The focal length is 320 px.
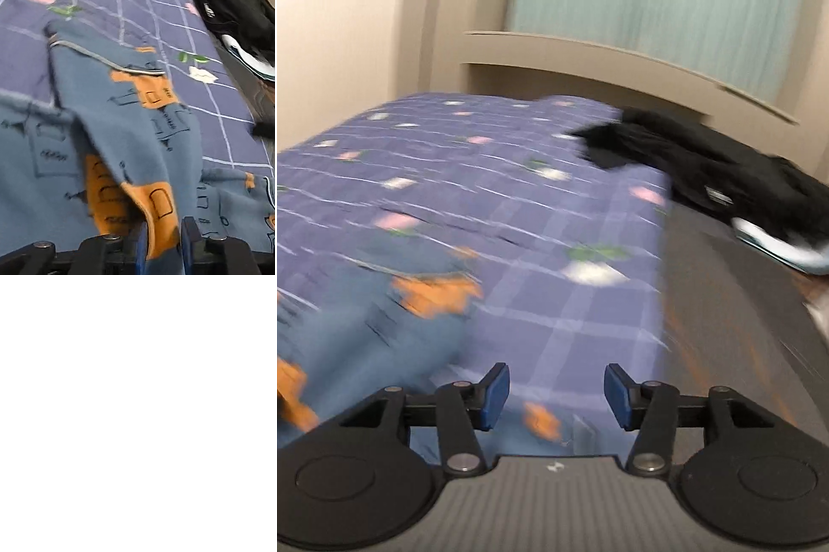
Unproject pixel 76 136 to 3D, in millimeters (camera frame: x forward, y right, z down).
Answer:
(194, -38, -1)

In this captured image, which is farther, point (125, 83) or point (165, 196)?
point (125, 83)

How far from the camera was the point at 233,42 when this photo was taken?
2.629ft

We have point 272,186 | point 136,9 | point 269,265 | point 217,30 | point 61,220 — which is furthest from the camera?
point 217,30

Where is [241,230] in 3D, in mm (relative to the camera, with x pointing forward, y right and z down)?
(256, 90, 81)

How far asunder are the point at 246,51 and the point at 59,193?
2.769 ft

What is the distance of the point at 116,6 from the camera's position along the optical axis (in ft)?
1.304

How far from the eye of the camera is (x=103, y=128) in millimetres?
200

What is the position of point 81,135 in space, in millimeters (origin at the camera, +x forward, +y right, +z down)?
(195, -35, -1)

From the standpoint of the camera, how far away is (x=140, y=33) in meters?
0.394

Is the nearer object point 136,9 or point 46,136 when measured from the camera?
point 46,136

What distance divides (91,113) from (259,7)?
34.08 inches

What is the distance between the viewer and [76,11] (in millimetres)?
318

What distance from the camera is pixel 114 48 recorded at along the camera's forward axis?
0.989 feet

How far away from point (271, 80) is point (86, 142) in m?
0.825

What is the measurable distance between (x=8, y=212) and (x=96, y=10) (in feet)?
0.913

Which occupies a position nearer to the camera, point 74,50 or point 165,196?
point 165,196

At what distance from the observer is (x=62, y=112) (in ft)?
0.634

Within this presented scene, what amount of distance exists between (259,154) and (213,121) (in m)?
0.074

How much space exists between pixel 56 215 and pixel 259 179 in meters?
0.245

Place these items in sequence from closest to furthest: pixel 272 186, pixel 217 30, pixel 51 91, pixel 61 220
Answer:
pixel 61 220, pixel 51 91, pixel 272 186, pixel 217 30

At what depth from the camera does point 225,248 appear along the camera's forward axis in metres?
0.095

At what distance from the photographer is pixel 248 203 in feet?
0.944
